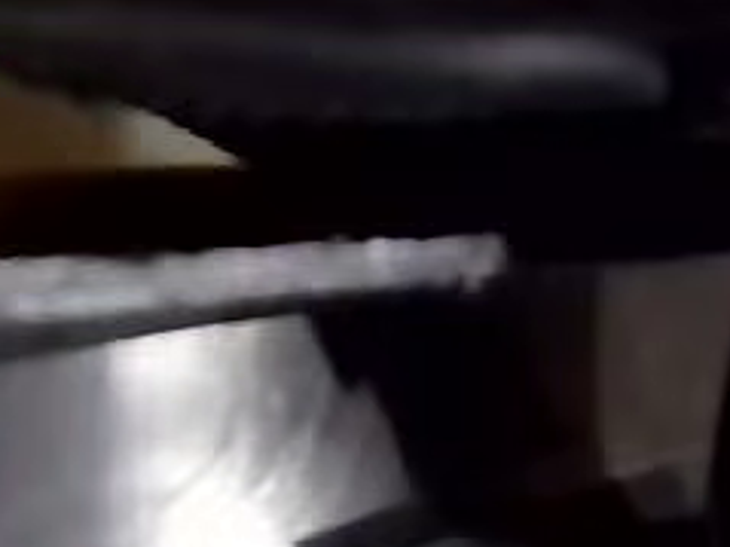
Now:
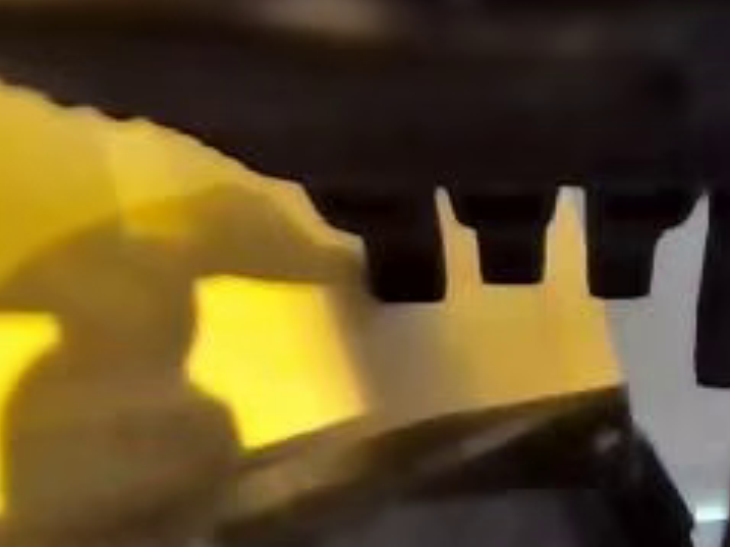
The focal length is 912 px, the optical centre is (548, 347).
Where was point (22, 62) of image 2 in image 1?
on the gripper
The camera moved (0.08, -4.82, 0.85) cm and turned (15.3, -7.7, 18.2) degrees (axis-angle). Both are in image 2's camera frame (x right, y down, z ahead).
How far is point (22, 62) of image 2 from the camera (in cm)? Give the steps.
Same point in image 1: it moves with the camera, so can't triangulate
Depth ≈ 6.1 cm
